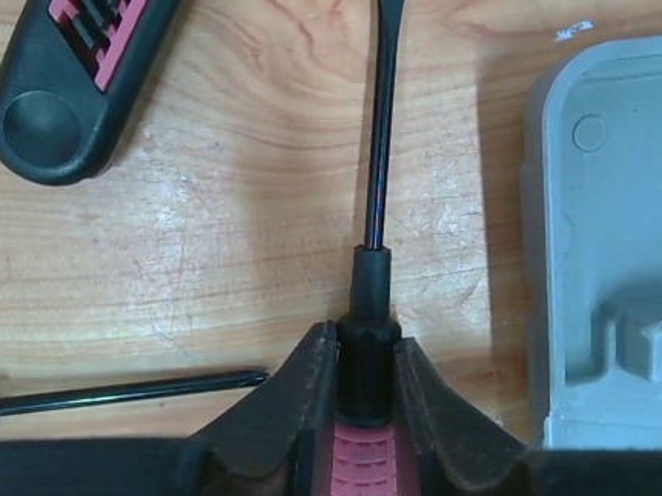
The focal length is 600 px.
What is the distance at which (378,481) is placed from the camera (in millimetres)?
139

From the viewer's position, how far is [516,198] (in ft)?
0.478

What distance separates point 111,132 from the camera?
0.401 feet

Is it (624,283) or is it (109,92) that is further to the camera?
(624,283)

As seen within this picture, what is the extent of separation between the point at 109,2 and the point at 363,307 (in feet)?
0.264

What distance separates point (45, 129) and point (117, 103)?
0.048 feet

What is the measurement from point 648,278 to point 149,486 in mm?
146

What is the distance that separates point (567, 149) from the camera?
0.445ft

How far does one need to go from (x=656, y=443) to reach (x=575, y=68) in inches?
4.09

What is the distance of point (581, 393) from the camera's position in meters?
0.148

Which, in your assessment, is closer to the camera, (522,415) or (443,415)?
(443,415)

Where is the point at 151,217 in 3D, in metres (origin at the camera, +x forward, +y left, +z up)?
(0.143, 0.042, 0.007)

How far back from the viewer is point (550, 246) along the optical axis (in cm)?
12.6

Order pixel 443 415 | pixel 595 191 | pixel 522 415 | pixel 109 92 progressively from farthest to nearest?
pixel 522 415, pixel 595 191, pixel 109 92, pixel 443 415

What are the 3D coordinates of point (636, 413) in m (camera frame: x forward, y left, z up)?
(0.151, -0.081, -0.044)

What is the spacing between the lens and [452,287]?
0.494 ft

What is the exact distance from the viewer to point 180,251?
0.475 ft

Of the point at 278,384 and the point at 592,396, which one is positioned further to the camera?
the point at 592,396

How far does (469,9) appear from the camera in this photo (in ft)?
0.441

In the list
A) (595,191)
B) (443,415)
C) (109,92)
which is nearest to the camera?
(443,415)

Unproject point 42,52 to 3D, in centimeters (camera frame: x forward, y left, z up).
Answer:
(11.7, 5.4, 3.7)

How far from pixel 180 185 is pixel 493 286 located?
0.080 meters

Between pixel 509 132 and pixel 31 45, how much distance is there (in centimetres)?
10.2
